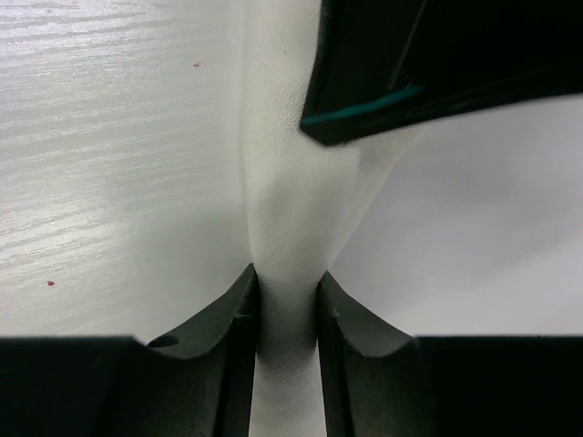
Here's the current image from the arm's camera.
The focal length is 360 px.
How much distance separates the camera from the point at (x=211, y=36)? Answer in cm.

13.1 cm

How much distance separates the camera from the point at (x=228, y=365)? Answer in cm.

7.0 cm

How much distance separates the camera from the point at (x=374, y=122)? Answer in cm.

10.1 cm

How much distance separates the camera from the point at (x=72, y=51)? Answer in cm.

11.8 cm

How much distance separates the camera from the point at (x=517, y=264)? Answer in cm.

21.6 cm

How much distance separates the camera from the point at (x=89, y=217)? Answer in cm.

13.1 cm

